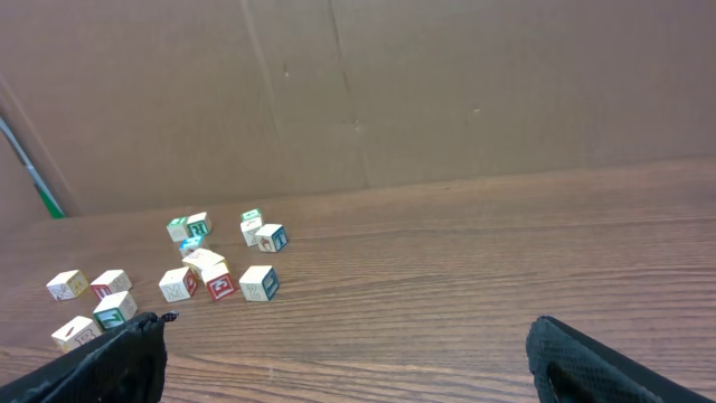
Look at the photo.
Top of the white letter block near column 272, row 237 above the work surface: 0.03 metres
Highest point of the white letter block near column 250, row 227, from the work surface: 0.03 metres
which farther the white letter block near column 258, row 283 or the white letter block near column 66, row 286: The white letter block near column 66, row 286
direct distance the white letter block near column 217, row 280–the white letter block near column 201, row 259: 0.06 metres
